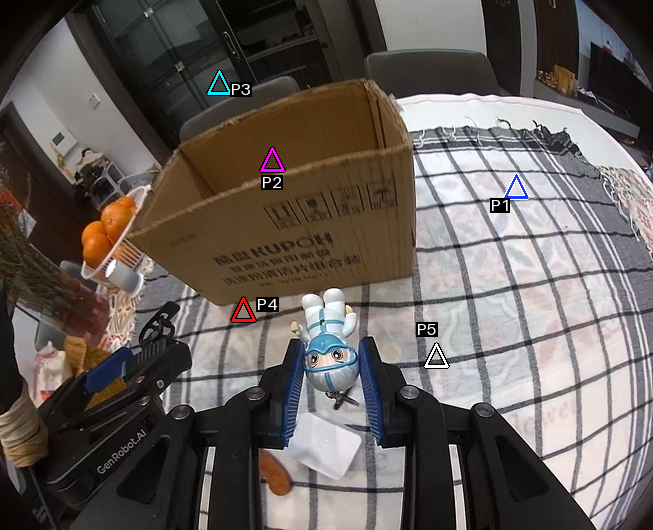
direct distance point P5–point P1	26.3 cm.
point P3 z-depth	101.9 cm.
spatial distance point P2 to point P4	18.1 cm.
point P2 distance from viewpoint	26.9 cm.
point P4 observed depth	28.1 cm.
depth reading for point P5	20.1 cm.
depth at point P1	26.0 cm.
